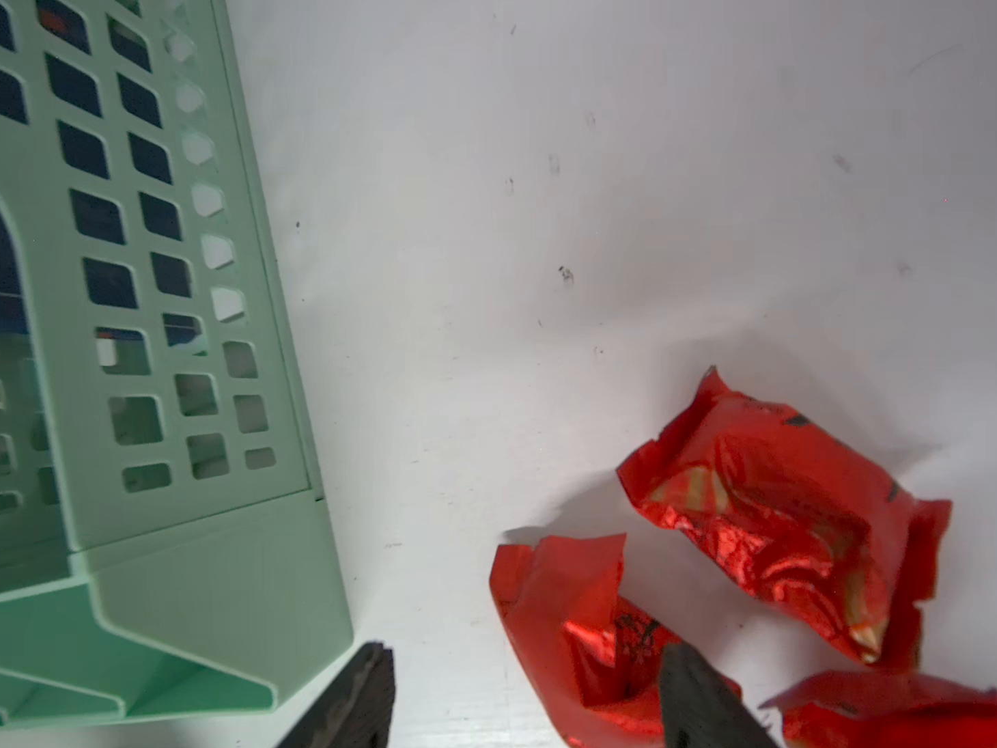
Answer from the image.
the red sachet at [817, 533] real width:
4.5 cm
